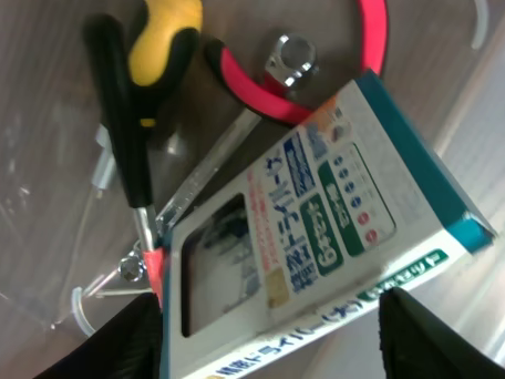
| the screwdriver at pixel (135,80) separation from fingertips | 122 millimetres |
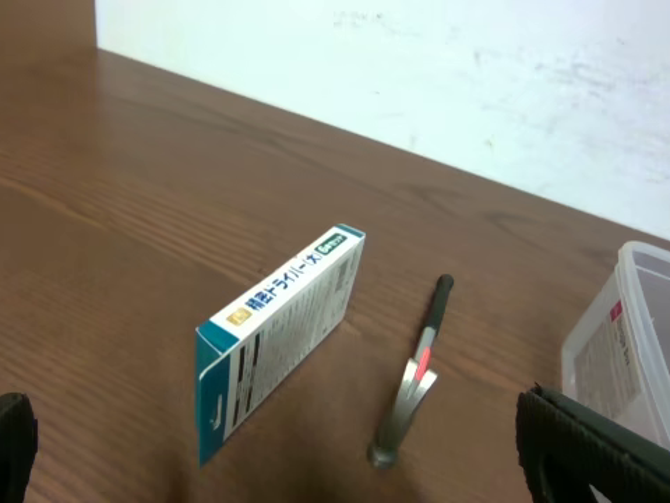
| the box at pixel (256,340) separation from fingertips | 127 millimetres |
